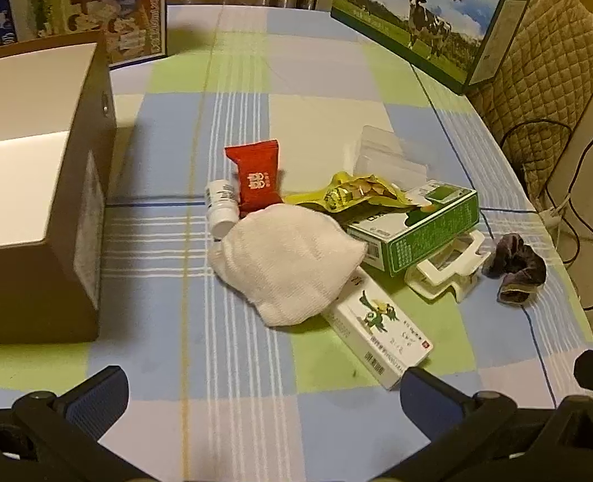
What's the depth to the spot at pixel [391, 132] (mm)? Answer: about 465 millimeters
Which is farther out, the spot at pixel [97, 38] or the spot at pixel [519, 108]? Answer: the spot at pixel [519, 108]
Going by depth from the camera, is the spot at pixel [91, 122] the nearer one relative to the spot at pixel [36, 124]? Write 1 for yes and 0 for no. Answer: 1
Which has the lower depth value, the spot at pixel [281, 28] or the spot at pixel [333, 133]? Answer: the spot at pixel [333, 133]
Not the pixel distance, the real one: how far is the spot at pixel [519, 108] from the spot at pixel [281, 28] (mm)? Answer: about 534 millimeters
